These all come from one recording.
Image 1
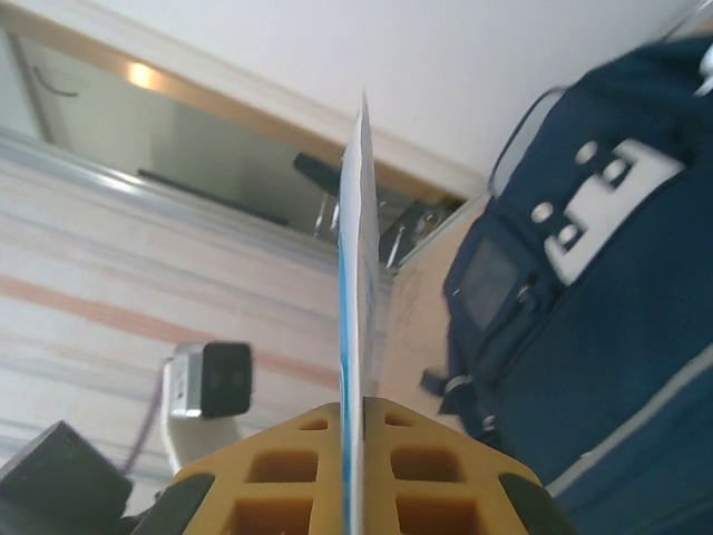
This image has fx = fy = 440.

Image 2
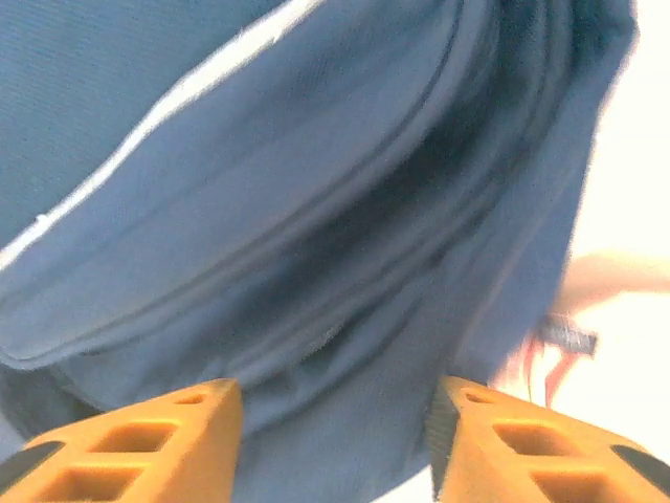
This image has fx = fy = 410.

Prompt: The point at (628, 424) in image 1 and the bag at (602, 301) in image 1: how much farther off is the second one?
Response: 4.4 cm

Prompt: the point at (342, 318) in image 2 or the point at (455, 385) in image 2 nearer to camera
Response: the point at (455, 385) in image 2

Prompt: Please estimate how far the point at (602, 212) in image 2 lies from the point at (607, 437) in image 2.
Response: 13.8 cm

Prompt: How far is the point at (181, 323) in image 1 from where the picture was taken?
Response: 76.5 cm

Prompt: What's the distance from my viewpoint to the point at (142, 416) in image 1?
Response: 69.1 cm

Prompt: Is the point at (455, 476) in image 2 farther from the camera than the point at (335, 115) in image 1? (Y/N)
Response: N

